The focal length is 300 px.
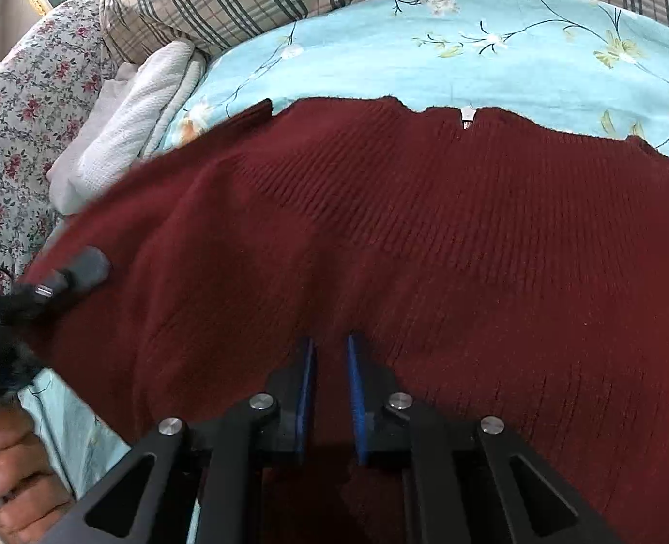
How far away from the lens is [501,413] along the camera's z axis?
0.252ft

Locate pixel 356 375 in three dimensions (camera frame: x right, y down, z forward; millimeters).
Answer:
(7, 31, 86)

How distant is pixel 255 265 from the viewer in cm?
12.7

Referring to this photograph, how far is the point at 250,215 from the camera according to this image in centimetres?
14.0

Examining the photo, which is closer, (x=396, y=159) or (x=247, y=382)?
(x=247, y=382)

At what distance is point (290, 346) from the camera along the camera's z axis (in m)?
0.109

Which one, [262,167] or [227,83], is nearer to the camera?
[262,167]

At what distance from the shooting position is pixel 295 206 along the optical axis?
0.135m

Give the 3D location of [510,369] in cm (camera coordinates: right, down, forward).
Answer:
(5.9, 3.3, 8.4)

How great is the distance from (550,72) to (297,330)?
0.260 metres

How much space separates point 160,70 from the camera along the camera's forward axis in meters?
0.354

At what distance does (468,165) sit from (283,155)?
9.6cm

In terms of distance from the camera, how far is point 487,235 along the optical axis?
109 mm

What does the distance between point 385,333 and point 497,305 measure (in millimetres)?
43

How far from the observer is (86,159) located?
0.319 metres

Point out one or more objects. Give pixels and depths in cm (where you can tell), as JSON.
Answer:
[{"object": "light blue floral bedsheet", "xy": [478, 47], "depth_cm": 18.1}, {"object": "white folded cloth", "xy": [130, 119], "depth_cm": 33.7}, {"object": "dark red knitted sweater", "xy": [430, 240], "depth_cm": 11.5}, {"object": "floral quilt", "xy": [9, 119]}]

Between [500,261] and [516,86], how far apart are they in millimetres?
160
